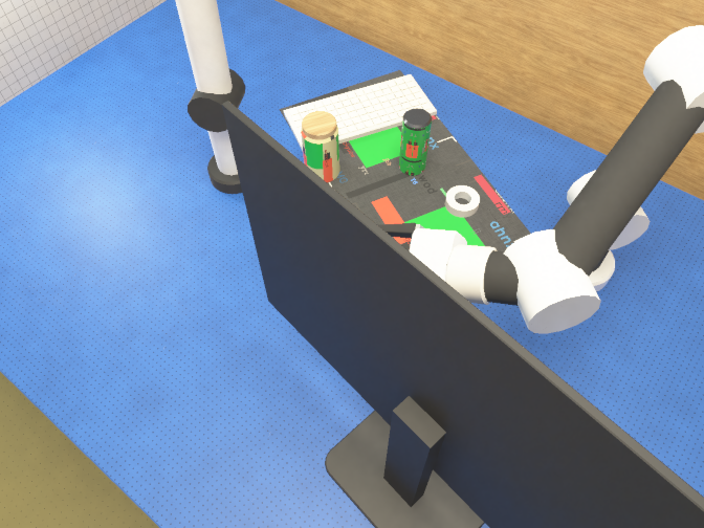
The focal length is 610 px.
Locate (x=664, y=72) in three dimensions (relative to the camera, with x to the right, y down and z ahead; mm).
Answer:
(379, -232, 749)

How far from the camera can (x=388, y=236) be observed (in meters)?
0.498

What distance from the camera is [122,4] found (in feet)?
4.795

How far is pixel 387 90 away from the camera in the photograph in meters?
1.330

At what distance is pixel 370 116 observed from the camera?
4.215 feet

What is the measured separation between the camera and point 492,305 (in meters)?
1.050

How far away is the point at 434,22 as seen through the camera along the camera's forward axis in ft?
4.916

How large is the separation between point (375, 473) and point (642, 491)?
1.685 feet

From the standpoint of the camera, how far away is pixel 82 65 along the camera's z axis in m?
1.419

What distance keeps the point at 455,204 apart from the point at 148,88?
74.9 centimetres

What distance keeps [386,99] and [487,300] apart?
0.679m

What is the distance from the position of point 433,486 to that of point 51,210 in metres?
0.872

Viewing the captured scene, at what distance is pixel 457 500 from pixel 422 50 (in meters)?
1.142

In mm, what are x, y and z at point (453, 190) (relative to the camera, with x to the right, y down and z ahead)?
(193, -141, 1167)

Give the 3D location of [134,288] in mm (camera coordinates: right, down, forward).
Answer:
(-386, 43, 1073)

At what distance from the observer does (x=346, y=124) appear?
127.3 centimetres

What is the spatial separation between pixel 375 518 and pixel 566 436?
0.471m

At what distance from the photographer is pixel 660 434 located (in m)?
0.924
